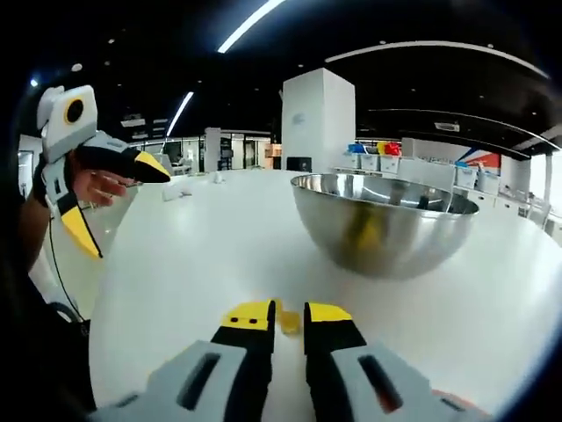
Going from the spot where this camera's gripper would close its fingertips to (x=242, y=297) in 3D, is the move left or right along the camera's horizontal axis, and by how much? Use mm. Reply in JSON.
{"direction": "left", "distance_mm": 52}

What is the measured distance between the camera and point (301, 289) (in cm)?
15.8

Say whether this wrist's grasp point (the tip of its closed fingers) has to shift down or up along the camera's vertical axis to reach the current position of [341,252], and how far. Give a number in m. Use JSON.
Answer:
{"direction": "up", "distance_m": 0.025}

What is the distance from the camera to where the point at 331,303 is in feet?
0.46

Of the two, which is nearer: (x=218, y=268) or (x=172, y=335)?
(x=172, y=335)

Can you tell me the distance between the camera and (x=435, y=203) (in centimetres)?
16.6

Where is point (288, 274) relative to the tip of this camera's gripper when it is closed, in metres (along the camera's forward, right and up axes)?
(0.053, -0.013, -0.009)

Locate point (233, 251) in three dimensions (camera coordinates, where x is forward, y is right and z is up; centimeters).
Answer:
(22.2, -7.1, -5.1)

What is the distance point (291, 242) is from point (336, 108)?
3.27 metres

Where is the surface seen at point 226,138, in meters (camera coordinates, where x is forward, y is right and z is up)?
(6.281, -2.382, 2.732)

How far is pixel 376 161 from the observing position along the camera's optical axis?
2.23m

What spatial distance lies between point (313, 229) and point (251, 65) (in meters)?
3.71

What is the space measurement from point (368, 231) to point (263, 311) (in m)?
0.07

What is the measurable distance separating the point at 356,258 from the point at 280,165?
12.166 ft

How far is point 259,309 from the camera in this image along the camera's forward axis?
9.1 cm

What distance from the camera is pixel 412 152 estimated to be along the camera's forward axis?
22.233 ft

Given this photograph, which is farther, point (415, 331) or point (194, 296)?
point (194, 296)

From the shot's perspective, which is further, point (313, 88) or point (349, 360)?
point (313, 88)

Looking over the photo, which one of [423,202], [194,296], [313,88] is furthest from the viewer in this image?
[313,88]

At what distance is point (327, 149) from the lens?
112.67 inches

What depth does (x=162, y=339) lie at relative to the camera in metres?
0.08

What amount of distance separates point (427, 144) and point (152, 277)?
29.861 ft

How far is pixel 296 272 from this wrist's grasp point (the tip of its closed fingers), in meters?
0.06

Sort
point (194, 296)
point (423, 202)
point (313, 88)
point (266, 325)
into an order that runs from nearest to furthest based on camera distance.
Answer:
point (266, 325) < point (194, 296) < point (423, 202) < point (313, 88)

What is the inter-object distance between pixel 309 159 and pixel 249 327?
3.01 metres

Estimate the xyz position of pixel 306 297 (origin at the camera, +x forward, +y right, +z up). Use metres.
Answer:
(0.147, 0.014, -0.074)

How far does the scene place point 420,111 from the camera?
138.37 inches
